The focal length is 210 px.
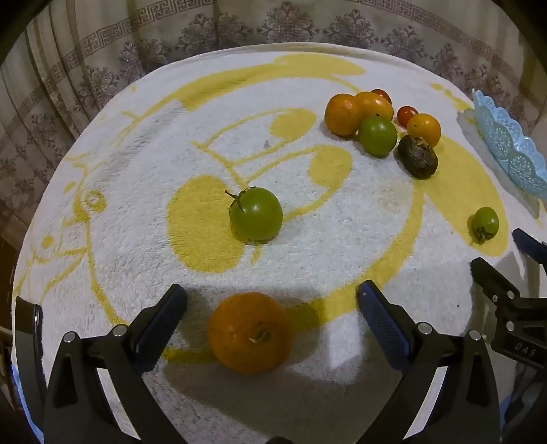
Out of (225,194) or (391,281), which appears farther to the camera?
(225,194)

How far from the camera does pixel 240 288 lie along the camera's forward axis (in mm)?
111

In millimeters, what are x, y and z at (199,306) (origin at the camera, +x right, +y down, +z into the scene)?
(-40, 45, 106)

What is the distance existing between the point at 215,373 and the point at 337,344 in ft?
0.22

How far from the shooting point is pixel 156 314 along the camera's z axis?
0.08m

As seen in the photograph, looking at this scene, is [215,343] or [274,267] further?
[274,267]

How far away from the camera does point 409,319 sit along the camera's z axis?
0.07 metres

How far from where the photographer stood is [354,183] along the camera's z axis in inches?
5.57

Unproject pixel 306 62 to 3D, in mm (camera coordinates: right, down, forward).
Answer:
(57, -265, 265)

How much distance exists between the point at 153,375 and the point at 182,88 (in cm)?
31.5

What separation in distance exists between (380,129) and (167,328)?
0.19 metres

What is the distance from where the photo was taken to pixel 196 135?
175 millimetres

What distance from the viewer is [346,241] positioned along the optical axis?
12.1 cm

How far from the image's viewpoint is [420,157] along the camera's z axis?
131 mm

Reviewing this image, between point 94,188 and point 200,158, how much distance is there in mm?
120

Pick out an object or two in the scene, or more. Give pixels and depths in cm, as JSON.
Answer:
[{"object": "orange", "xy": [250, 333], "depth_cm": 7.6}]

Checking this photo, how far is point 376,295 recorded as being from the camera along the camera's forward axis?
0.283 feet

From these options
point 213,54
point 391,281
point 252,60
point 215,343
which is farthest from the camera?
point 213,54
